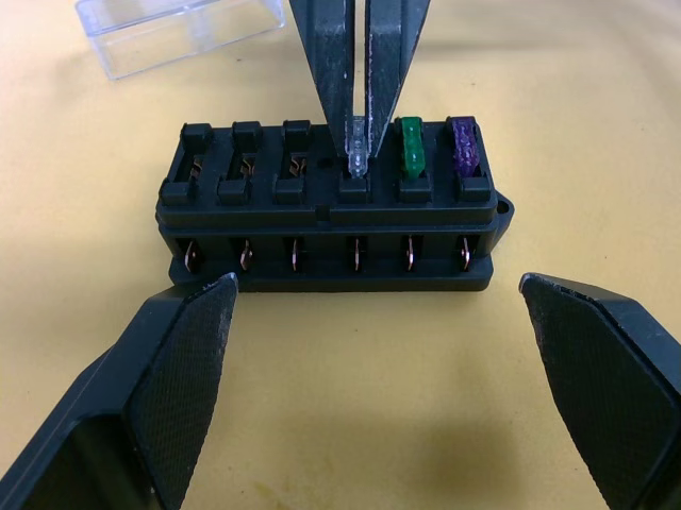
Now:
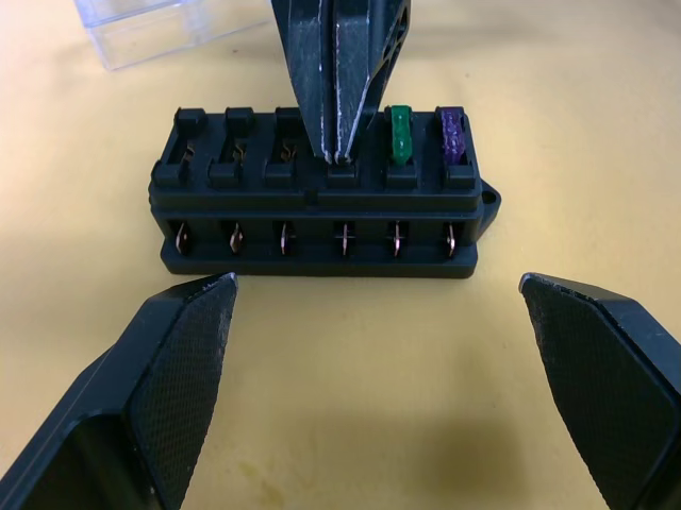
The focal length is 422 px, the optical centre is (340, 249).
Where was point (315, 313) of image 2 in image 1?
[327, 329]
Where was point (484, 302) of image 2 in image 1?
[498, 316]
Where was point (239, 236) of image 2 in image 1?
[249, 253]
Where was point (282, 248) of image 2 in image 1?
[293, 264]
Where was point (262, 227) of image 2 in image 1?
[272, 244]
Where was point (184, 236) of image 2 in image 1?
[193, 254]
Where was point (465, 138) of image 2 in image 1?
[478, 149]
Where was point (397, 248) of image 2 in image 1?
[411, 261]
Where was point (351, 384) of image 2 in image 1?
[365, 402]
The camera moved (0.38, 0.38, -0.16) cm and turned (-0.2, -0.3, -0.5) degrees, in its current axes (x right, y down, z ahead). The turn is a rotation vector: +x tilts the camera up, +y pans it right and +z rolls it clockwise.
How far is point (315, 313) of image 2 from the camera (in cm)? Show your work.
In image 1: (327, 329)
Lens distortion: small
Corrected for the turn = (327, 329) rotated by (0.2, 0.3, 0.5) degrees = (329, 327)
Parallax in x = 329 − 315 = 14 px
Pixels from centre = 329 − 340 = -11 px
Depth = (focal length × move right − pixels from centre × move ahead) ÷ parallax = (422 × 0.38 − (-11) × (-0.16)) ÷ 14 = (160.36 − 1.76) ÷ 14 = 158.6 ÷ 14 = 11.3 cm
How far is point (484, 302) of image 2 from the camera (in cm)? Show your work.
In image 1: (498, 316)
Lens distortion: small
Corrected for the turn = (498, 316) rotated by (0.2, 0.3, 0.5) degrees = (500, 316)
Parallax in x = 500 − 484 = 16 px
Pixels from centre = 500 − 340 = 160 px
Depth = (focal length × move right − pixels from centre × move ahead) ÷ parallax = (422 × 0.38 − 160 × (-0.16)) ÷ 16 = (160.36 − (-25.6)) ÷ 16 = 185.96 ÷ 16 = 11.6 cm
